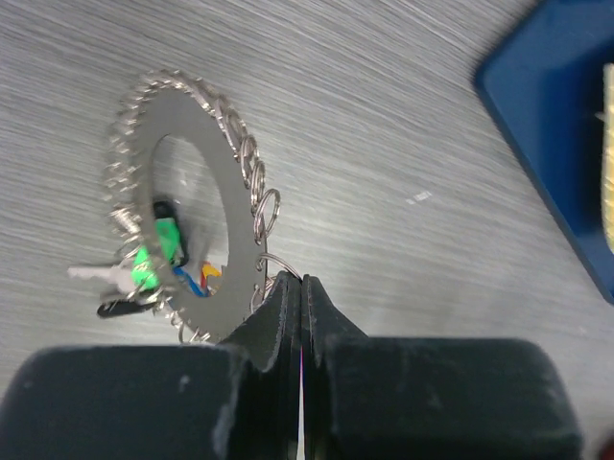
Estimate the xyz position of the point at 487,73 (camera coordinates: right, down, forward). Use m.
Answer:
(0.135, -0.119, 0.279)

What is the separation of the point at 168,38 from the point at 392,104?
15.7 cm

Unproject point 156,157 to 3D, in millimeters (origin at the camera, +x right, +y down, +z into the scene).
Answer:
(-99, -49, 245)

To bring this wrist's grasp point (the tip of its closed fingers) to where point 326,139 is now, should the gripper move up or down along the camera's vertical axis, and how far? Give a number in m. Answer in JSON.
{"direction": "up", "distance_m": 0.085}

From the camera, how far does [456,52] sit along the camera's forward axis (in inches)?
10.83

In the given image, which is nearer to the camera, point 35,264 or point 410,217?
point 35,264

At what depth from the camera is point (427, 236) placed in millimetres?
330

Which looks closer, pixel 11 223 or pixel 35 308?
pixel 11 223

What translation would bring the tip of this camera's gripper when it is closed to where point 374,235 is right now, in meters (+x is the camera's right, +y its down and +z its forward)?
(0.059, -0.016, 0.165)

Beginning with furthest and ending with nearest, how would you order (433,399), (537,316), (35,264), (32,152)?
(537,316) → (35,264) → (32,152) → (433,399)

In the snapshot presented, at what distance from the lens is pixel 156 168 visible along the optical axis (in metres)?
0.25

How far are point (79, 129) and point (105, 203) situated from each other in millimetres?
48

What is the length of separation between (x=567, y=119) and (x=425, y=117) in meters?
0.14

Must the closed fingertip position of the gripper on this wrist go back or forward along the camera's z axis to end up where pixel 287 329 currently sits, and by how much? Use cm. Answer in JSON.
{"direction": "back", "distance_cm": 6.2}

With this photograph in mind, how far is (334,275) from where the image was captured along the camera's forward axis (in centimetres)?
31.8

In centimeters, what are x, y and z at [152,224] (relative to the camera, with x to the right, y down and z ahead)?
(-10.2, -0.5, 24.6)

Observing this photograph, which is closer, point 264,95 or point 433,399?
point 433,399

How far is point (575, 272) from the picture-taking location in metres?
0.41

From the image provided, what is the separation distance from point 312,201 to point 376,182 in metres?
0.05

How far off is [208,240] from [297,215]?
69mm

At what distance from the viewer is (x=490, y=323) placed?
39.6 cm

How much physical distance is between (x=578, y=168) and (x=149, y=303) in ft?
1.28

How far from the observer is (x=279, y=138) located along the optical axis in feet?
0.86

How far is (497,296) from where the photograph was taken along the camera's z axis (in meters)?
0.38

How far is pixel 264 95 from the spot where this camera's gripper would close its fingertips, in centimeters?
15.0

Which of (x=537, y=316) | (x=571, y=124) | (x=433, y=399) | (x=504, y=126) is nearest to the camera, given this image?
(x=433, y=399)

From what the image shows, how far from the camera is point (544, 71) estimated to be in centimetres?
29.9
